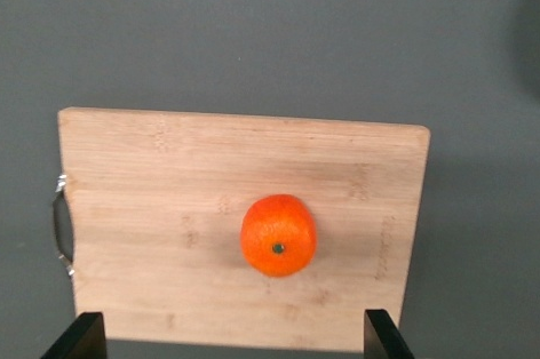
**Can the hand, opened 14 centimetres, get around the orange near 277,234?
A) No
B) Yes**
B

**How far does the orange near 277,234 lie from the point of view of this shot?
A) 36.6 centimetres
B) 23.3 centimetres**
A

